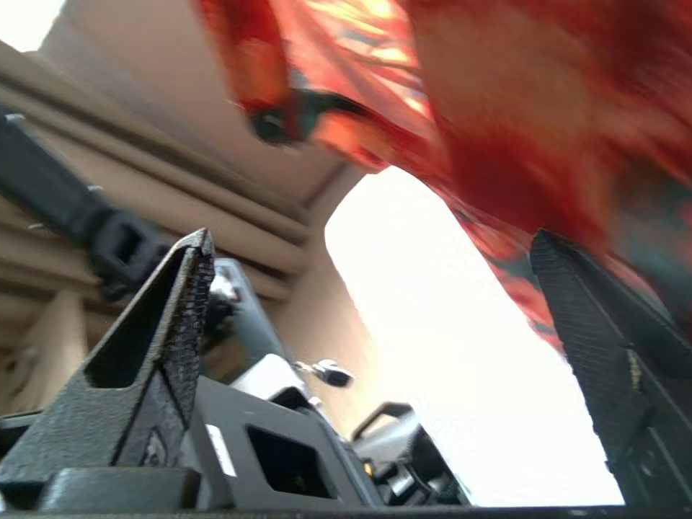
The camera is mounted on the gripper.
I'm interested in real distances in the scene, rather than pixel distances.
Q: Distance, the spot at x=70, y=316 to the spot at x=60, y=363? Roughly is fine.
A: 19 cm
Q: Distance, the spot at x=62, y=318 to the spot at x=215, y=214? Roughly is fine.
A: 56 cm
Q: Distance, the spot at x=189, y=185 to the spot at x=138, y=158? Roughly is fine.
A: 18 cm
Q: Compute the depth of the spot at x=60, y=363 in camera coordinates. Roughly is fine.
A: 125 cm
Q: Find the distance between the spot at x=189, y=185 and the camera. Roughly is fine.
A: 144 cm
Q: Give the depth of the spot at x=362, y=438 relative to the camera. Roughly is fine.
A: 120 cm
